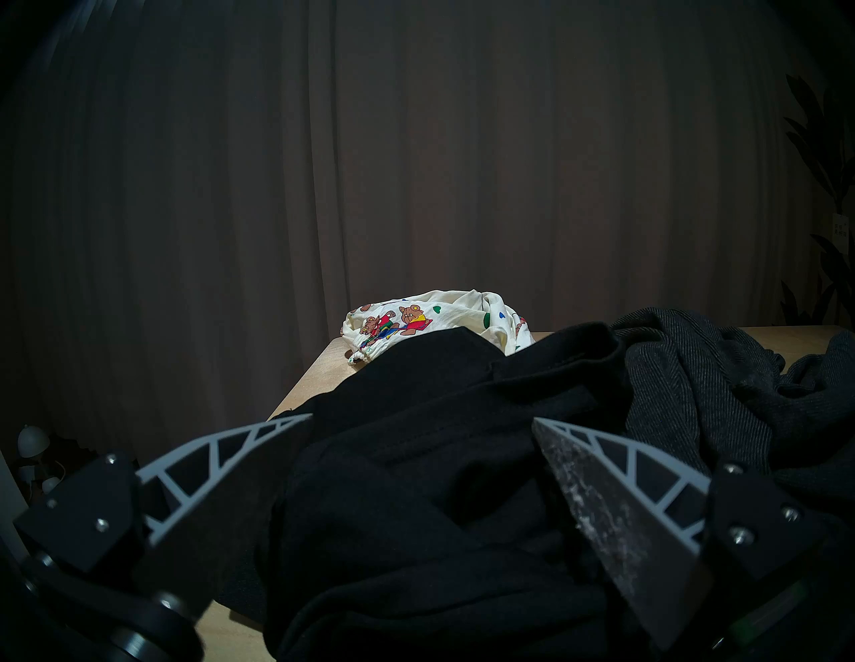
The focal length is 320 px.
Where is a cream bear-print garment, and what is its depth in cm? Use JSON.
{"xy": [372, 327], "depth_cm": 31.3}
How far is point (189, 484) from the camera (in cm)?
6.8
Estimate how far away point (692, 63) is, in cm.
76.7
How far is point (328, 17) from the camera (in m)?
0.801
